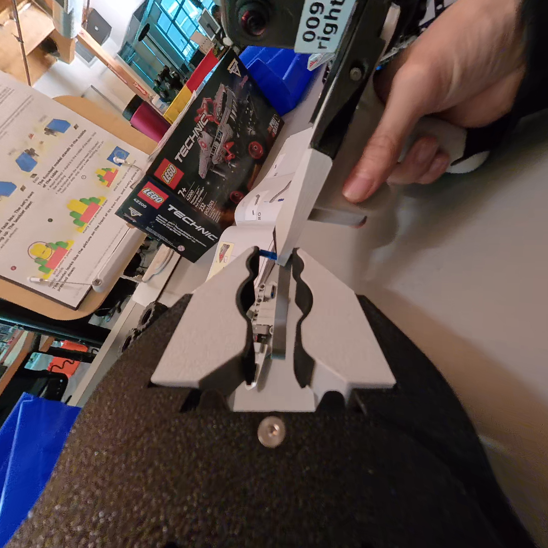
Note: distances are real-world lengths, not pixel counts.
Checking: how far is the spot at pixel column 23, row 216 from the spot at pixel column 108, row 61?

709.9 cm.

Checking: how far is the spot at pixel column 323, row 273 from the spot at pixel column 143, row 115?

60.1 cm.

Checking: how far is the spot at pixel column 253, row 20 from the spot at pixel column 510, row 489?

27.9 cm.

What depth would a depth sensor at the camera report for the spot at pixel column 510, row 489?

9.4 cm.

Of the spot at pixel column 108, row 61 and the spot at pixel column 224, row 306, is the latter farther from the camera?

No.

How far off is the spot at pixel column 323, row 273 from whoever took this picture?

10.9 cm.

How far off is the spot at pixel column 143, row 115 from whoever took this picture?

49.7 cm.

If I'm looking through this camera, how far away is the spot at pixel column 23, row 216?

35.4 cm.

